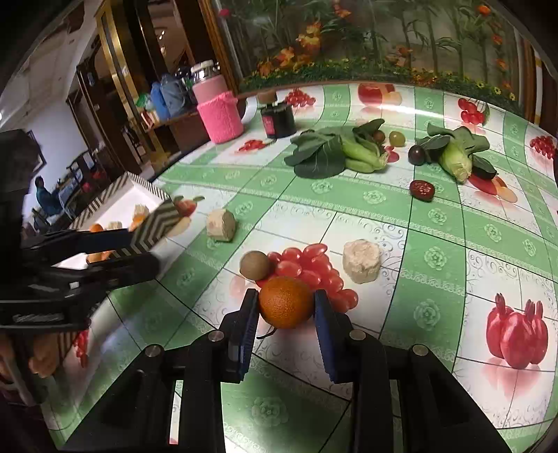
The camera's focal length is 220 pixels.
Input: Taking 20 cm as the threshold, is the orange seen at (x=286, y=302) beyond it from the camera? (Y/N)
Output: N.
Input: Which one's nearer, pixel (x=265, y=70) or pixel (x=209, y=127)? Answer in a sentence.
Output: That would be pixel (x=209, y=127).
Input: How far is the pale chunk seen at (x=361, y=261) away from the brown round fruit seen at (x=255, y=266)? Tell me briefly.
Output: Estimated: 7.4 cm.
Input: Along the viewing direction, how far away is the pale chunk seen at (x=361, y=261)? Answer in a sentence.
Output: The camera is 13.3 cm from the pale chunk seen at (x=361, y=261).
